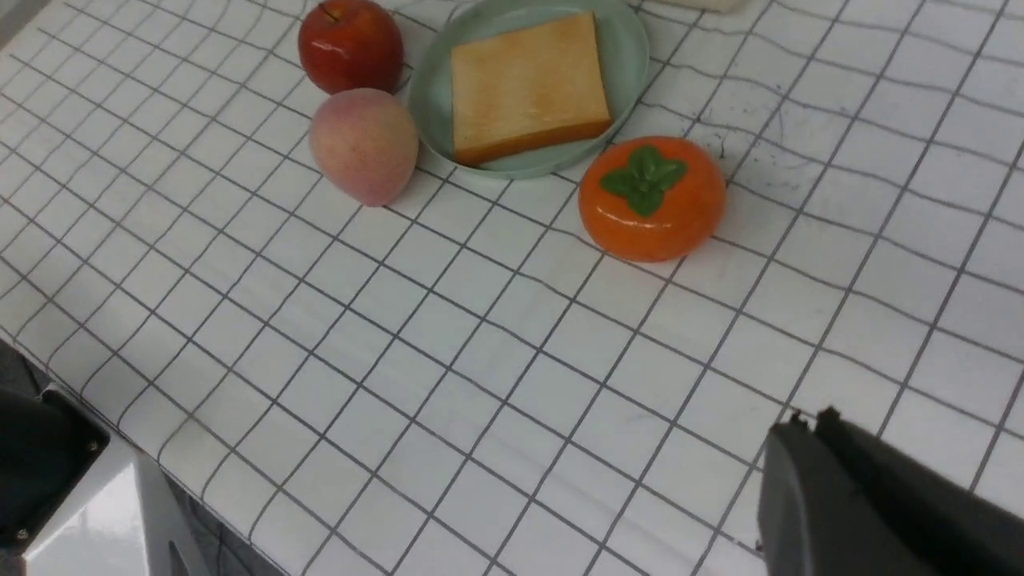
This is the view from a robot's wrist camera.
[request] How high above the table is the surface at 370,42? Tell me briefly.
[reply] Its height is 6.0 centimetres.
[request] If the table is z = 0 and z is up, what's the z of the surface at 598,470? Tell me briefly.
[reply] Its height is 0.0 centimetres.
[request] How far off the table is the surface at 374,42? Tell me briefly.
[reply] It's 5.8 centimetres up.
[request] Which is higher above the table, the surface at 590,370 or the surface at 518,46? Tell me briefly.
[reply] The surface at 518,46 is higher.
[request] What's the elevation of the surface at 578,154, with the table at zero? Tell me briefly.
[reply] Its height is 1.5 centimetres.
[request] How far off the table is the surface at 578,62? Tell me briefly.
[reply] Its height is 3.6 centimetres.
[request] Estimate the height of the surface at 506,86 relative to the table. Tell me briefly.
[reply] Its height is 3.5 centimetres.
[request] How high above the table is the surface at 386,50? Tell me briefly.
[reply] It's 4.6 centimetres up.
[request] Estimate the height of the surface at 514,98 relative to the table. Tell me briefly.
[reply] Its height is 3.5 centimetres.
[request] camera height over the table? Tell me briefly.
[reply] It's 41.5 centimetres up.
